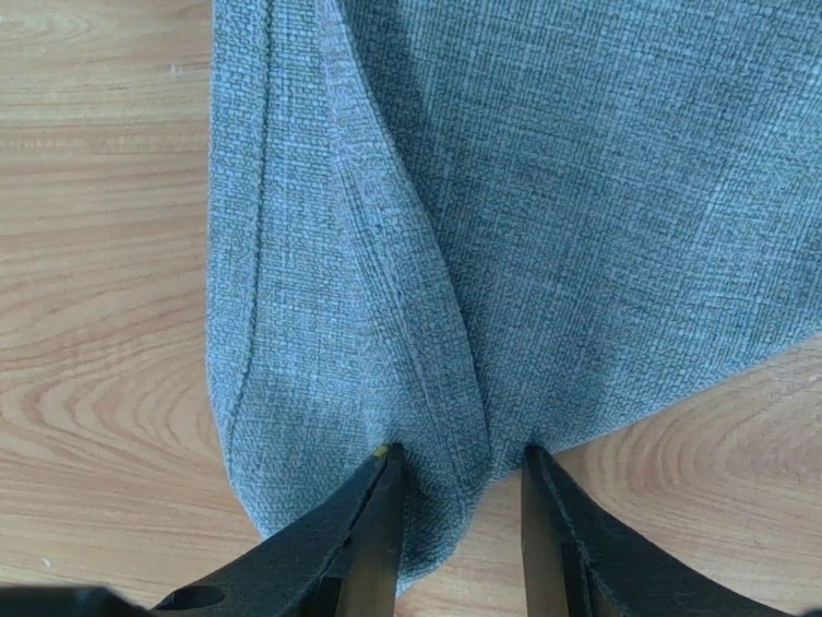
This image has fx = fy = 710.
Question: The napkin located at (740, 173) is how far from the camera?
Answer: 118 mm

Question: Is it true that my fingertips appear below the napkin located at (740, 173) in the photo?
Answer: yes

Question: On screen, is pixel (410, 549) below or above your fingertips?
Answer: below

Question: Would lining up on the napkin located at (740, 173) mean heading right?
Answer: yes

